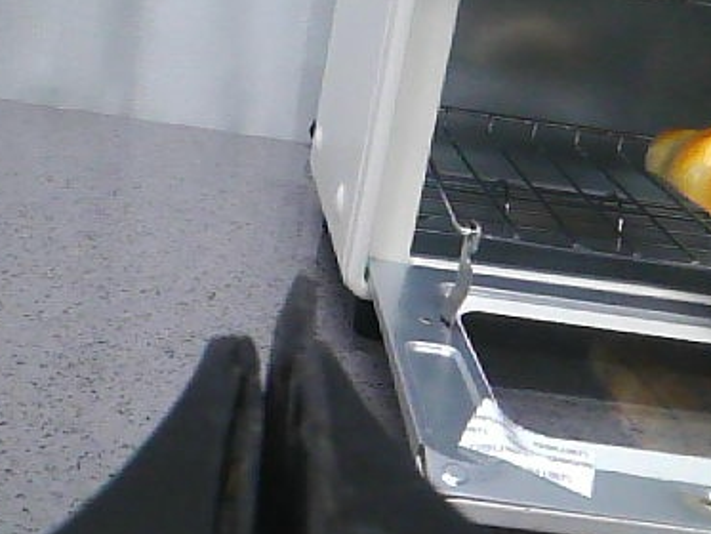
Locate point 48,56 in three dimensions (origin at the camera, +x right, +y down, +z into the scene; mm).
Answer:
(-249, -171, 735)

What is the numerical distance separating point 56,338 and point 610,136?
41.2cm

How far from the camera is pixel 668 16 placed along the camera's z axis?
613 millimetres

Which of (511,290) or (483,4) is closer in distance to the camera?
(511,290)

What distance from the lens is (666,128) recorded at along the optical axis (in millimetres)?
644

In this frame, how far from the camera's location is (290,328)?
0.139m

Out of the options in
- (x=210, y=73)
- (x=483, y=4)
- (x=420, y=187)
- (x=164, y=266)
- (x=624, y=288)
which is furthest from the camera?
(x=210, y=73)

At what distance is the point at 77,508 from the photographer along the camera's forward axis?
0.276 metres

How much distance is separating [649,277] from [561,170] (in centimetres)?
17.0

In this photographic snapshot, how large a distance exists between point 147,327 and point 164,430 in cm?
31.0

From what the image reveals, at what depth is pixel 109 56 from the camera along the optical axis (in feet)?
2.433

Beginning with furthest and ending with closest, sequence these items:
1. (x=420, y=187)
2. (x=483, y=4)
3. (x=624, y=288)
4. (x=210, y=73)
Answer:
(x=210, y=73) > (x=483, y=4) > (x=624, y=288) > (x=420, y=187)

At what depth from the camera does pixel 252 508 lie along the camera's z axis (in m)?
0.092

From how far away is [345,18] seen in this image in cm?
50.1

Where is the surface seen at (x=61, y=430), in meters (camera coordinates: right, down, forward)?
(-0.099, 0.055, 0.313)

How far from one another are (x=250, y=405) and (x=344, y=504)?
0.027 metres

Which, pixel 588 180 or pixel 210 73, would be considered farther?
pixel 210 73

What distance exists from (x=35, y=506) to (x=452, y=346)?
0.150 meters

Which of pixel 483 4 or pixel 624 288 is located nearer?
pixel 624 288

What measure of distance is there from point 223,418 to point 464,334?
259 mm

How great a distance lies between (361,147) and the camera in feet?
1.290

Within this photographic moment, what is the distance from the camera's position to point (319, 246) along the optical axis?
1.763 ft

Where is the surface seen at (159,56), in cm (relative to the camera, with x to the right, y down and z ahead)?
(-16.1, -17.2, 74.7)
